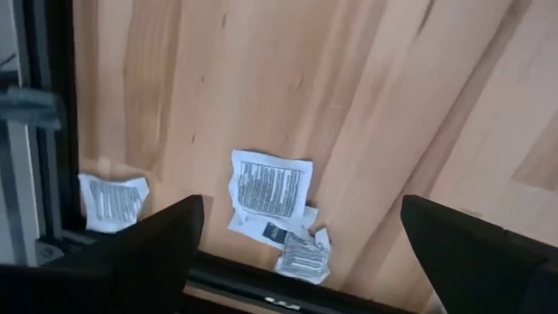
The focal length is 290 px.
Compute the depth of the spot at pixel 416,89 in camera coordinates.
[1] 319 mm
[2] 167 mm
2
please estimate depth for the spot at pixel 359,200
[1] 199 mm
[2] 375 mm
1
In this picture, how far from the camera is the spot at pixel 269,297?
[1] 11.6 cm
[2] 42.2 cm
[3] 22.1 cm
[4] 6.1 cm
3
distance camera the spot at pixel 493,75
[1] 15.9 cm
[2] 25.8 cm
1
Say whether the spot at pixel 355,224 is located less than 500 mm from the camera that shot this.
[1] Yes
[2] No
1
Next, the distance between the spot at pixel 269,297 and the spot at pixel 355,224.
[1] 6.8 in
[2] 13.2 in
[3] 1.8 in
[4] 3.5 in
4
